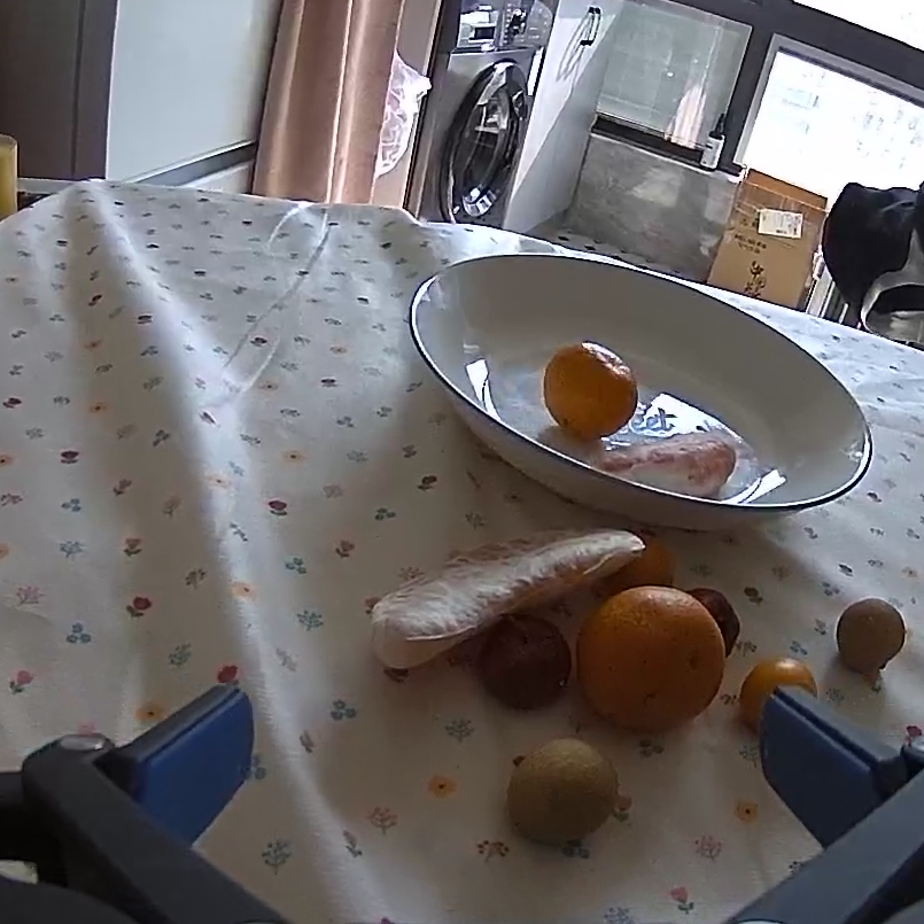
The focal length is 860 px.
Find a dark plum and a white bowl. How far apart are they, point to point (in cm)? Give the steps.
Dark plum: at (526, 661), depth ≈ 23.8 cm
White bowl: at (474, 302), depth ≈ 39.1 cm
Difference across the image ≈ 13.8 cm
Depth difference = 39.1 − 23.8 = 15.3 cm
Total distance = √(difference across the image² + depth difference²) = √(13.8² + 15.3²) = 20.6 cm
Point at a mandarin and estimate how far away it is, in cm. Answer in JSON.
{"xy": [591, 388], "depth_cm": 34.5}
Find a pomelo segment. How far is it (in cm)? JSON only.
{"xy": [509, 596], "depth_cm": 23.8}
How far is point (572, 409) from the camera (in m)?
0.349
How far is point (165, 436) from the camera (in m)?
0.285
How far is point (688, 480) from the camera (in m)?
0.317
